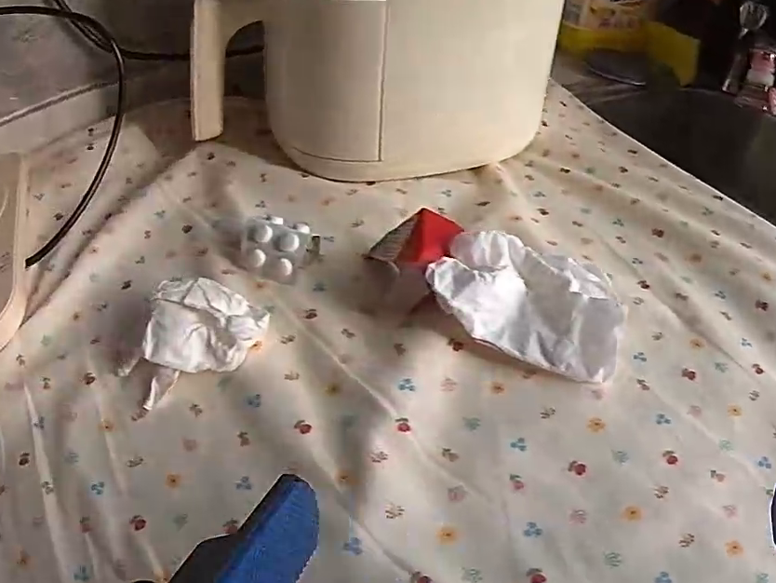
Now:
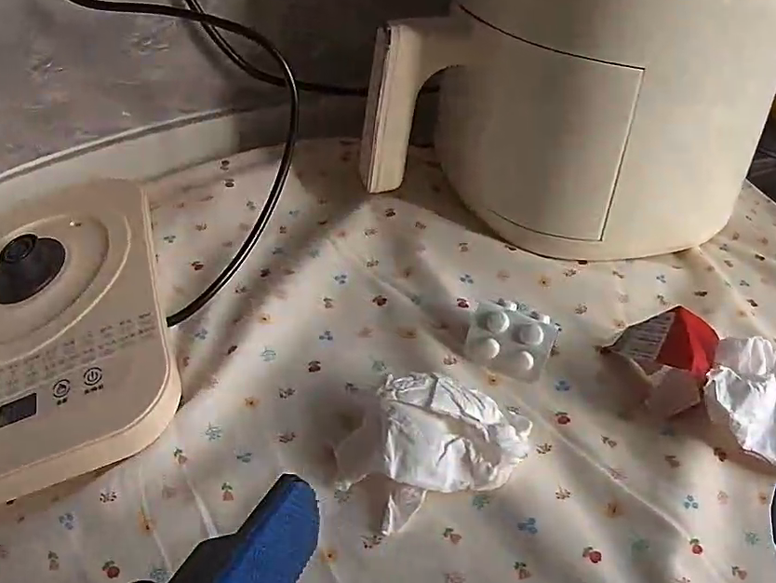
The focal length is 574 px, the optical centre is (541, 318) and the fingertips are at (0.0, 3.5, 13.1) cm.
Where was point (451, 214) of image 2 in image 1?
[262, 152]
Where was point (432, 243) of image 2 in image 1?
[238, 177]
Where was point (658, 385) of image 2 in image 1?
[400, 281]
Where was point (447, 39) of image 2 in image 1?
[246, 0]
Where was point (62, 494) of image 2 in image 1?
out of view
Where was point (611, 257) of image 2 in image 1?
[399, 176]
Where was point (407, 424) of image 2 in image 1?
[163, 315]
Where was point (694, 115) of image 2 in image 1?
[474, 40]
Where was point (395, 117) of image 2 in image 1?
[208, 73]
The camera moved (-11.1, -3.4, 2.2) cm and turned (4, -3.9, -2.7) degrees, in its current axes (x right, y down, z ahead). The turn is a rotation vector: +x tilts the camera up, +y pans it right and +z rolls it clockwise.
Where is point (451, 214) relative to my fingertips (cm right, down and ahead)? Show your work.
Match in image 1: (262, 152)
Lens distortion: too large to triangulate
Depth by eye ≈ 36.3 cm
Right of the camera ≈ -5.8 cm
Down from the camera ≈ -6.7 cm
Offset = (right, down, depth) − fingertips = (-5.8, -6.7, 36.3) − (0.0, 3.5, 13.1) = (-5.8, -10.2, 23.2) cm
Would the fingertips close on that exact spot? no
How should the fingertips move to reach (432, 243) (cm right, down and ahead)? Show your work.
Match in image 1: (238, 177)
Lens distortion: too large to triangulate
Depth by eye ≈ 33.5 cm
Right of the camera = (x − centre x) × depth ÷ focal length = (432 − 541) × 33.5 ÷ 574 = -6.4 cm
Down from the camera = (y − centre y) × depth ÷ focal length = (243 − 318) × 33.5 ÷ 574 = -4.4 cm
Offset = (right, down, depth) − fingertips = (-6.4, -4.4, 33.5) − (0.0, 3.5, 13.1) = (-6.4, -7.9, 20.4) cm
Would the fingertips close on that exact spot? no
